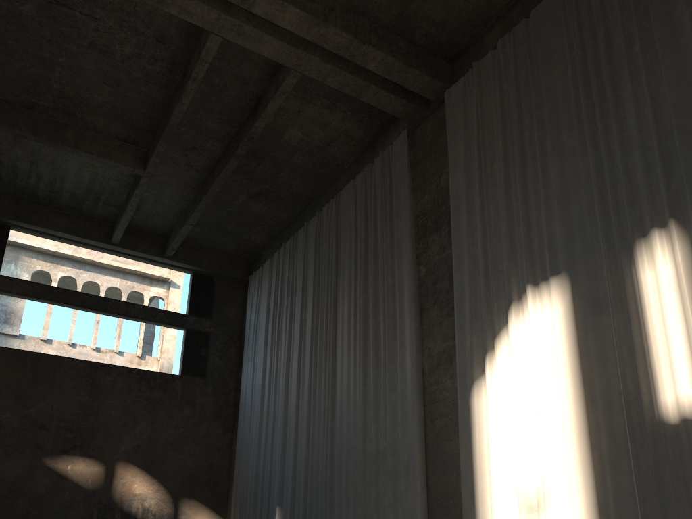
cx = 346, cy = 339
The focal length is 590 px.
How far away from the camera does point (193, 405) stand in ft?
52.9

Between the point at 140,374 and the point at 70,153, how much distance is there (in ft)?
18.6

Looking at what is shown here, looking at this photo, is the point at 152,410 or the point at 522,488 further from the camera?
the point at 152,410

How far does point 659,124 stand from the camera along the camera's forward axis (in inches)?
256

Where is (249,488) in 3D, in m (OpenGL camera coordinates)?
(-2.31, -3.57, -14.27)

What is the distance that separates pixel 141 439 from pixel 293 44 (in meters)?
10.2

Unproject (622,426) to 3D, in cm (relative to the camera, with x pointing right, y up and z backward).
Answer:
(290, -91, -623)

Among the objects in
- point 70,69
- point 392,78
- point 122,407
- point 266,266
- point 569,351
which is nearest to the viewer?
point 569,351

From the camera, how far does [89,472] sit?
1431 cm

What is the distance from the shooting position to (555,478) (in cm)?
683

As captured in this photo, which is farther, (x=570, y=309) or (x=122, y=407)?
(x=122, y=407)

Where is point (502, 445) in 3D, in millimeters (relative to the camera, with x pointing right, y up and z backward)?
(1983, -1333, -7528)

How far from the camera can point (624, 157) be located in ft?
22.3

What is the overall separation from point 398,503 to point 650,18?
7263mm

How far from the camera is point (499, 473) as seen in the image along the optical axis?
24.8ft

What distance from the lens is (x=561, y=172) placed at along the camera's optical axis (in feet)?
24.9

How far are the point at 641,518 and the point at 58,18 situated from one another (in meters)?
11.1

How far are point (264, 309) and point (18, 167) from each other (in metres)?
6.58

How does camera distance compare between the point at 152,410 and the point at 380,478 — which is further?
the point at 152,410

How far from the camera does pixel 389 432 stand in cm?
969

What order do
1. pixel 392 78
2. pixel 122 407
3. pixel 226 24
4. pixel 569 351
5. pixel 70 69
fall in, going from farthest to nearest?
pixel 122 407 → pixel 70 69 → pixel 392 78 → pixel 226 24 → pixel 569 351

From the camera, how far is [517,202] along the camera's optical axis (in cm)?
825

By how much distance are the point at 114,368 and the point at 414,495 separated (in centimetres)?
962
